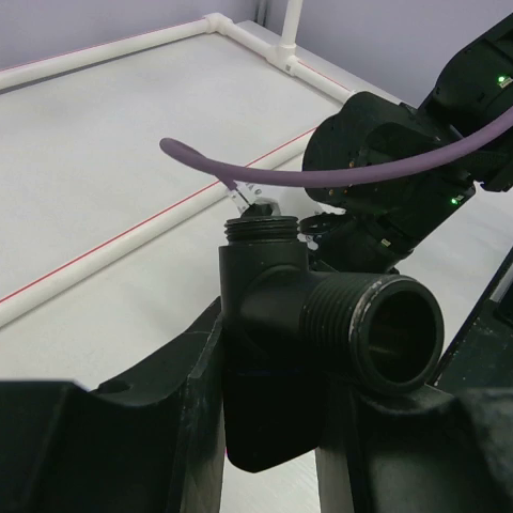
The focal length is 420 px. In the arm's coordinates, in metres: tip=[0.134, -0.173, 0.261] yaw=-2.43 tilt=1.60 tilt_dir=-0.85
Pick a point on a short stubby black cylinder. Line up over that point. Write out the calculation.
Short stubby black cylinder: at (364, 328)
Spot straight below the gripper: (228, 486)
Error right in the picture ≈ 0.006 m
Error up in the picture ≈ -0.049 m (measured in the arm's xy plane; from this camera angle, the point appears above the landing spot)
Picture right, in the arm's axes = (cos(yaw), sin(yaw)) = (cos(-2.43), sin(-2.43)) = (-0.757, -0.653)
Picture up, in the arm's axes = (-sin(yaw), cos(yaw)) = (0.653, -0.757)
Move = error right × picture right + error up × picture up = 0.006 × (-0.757, -0.653) + (-0.049) × (0.653, -0.757) = (-0.037, 0.033) m
Goal = tip + move = (0.134, -0.173) + (-0.037, 0.033) = (0.097, -0.140) m
Distance to move = √((-0.037)² + 0.033²) = 0.050 m
Lined up already (within 0.02 m)? 0.050 ≥ 0.02, so no
